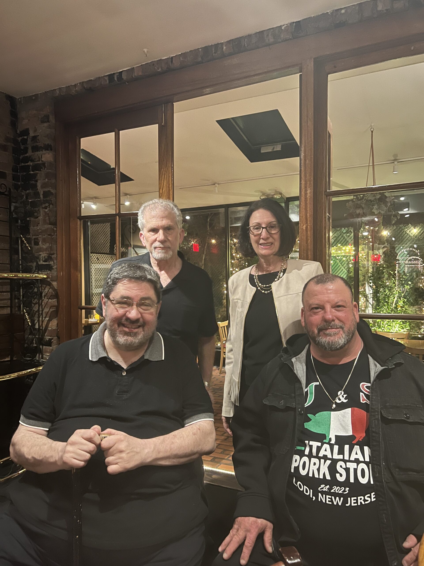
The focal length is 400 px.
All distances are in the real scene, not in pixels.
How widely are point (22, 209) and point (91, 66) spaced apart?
43.7 inches

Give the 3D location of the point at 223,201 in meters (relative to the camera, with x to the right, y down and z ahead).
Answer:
(0.07, -0.48, 2.35)

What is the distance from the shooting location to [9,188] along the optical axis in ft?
9.60

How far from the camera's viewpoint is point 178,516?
1.47m

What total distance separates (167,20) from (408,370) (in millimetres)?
2010

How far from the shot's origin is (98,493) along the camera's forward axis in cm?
145

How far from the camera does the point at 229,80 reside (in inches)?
89.2

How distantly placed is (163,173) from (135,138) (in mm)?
354

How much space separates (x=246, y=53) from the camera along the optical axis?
7.23ft

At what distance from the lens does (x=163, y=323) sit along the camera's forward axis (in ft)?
6.29

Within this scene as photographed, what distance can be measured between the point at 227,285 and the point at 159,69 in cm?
140

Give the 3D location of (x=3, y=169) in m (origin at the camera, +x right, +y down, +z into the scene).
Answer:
(-1.50, -0.81, 2.89)

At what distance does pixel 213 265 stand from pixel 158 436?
1.11 meters

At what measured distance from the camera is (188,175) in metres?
2.48

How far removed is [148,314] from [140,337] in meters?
0.09

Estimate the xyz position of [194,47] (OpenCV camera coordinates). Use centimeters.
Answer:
(-10, -135, 230)

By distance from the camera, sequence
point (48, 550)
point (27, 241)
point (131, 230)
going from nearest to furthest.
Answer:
point (48, 550) → point (131, 230) → point (27, 241)

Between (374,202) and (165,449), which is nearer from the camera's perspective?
(165,449)

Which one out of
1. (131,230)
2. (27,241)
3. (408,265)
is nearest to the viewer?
(408,265)

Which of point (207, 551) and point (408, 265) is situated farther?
point (408, 265)

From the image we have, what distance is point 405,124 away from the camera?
193cm

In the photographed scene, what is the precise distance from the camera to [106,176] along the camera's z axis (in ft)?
8.87
